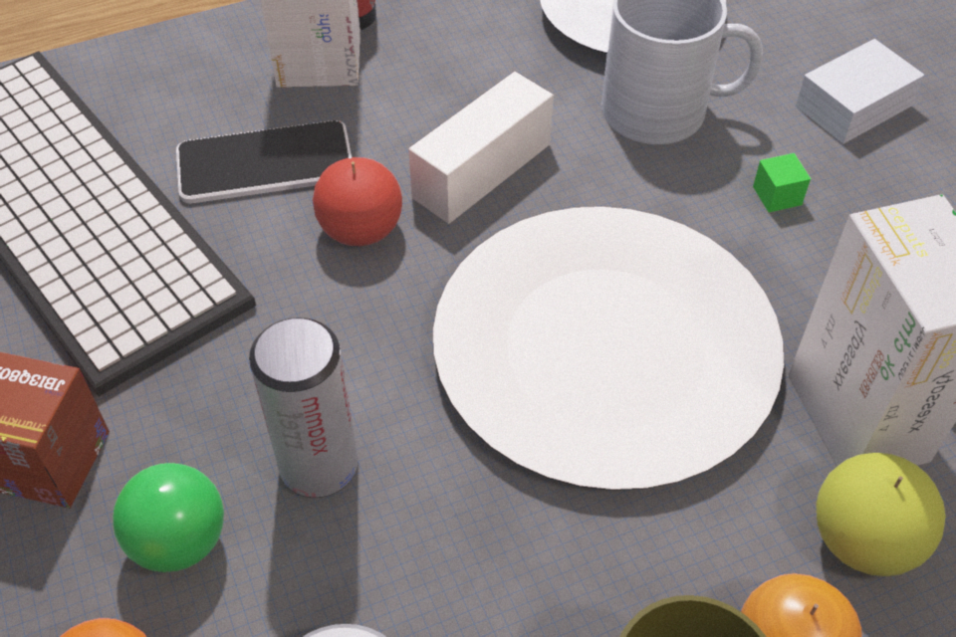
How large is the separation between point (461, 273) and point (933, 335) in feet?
1.14

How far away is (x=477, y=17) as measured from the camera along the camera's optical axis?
1061 mm

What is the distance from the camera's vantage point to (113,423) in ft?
2.60

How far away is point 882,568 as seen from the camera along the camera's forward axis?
687 millimetres

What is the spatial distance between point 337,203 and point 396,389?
0.15 m

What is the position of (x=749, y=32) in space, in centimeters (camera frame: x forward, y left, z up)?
(90.9, -21.6, 22.8)

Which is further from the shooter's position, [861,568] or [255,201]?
[255,201]

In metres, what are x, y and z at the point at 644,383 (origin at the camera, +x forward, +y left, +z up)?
(0.807, -0.118, -0.046)

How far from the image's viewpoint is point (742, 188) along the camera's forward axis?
0.93m

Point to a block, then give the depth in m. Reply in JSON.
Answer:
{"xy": [858, 91], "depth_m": 0.948}

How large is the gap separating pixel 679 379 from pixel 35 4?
1.79m

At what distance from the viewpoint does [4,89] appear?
38.56 inches

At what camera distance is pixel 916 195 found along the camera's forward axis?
92.3cm

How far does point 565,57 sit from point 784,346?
35.3 cm

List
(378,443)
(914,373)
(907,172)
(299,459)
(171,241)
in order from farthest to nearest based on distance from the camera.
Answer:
1. (907,172)
2. (171,241)
3. (378,443)
4. (299,459)
5. (914,373)

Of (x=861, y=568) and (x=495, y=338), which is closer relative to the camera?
(x=861, y=568)

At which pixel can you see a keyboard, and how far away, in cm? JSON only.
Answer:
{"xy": [99, 236], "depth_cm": 87.6}

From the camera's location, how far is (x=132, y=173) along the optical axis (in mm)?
914

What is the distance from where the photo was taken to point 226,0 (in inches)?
85.60
